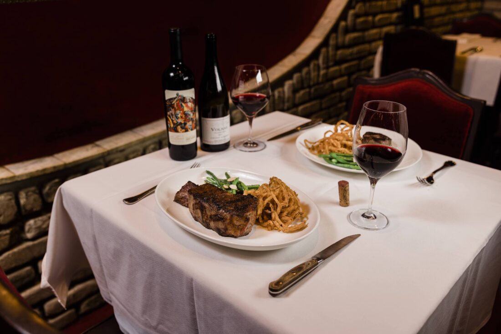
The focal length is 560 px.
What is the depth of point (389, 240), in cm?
98.2
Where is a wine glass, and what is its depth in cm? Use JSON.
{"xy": [377, 151], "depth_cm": 97.3}
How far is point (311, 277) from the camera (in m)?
0.892
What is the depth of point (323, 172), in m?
1.239
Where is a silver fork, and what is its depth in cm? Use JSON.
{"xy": [148, 191], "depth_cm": 112.9}
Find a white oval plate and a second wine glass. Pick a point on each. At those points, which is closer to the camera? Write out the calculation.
White oval plate: at (212, 236), depth ≈ 94.0 cm
Second wine glass: at (250, 99), depth ≈ 132.7 cm
Compare the depths: 94.0 < 132.7
Closer: white oval plate
